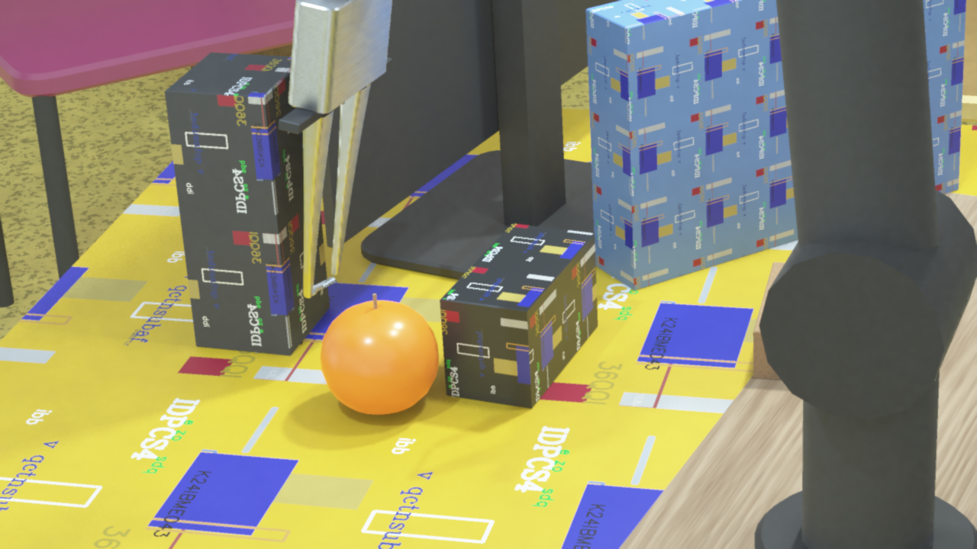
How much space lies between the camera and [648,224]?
1603 millimetres

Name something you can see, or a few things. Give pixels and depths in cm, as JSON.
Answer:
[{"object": "monitor", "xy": [449, 112], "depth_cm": 161.1}]

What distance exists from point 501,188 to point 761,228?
0.228m

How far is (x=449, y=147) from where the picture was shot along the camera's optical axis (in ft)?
5.309

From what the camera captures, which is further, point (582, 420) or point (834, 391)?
point (582, 420)

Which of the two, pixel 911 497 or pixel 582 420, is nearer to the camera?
pixel 911 497

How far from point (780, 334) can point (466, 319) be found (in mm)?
348

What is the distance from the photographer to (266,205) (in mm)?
1507

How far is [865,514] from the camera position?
1.196 metres

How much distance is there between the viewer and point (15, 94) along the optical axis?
3876mm

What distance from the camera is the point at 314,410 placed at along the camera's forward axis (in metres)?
1.481

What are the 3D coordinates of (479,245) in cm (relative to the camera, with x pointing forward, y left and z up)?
(168.0, 0.7, 2.2)

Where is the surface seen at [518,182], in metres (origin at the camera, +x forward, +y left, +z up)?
(1.690, -0.023, 0.070)

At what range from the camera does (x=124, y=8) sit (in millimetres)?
2802

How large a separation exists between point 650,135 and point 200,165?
318 millimetres

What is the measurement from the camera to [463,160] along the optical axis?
186.0cm

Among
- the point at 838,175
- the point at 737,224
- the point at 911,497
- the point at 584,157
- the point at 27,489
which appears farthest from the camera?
the point at 584,157

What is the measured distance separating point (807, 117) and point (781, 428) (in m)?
0.358
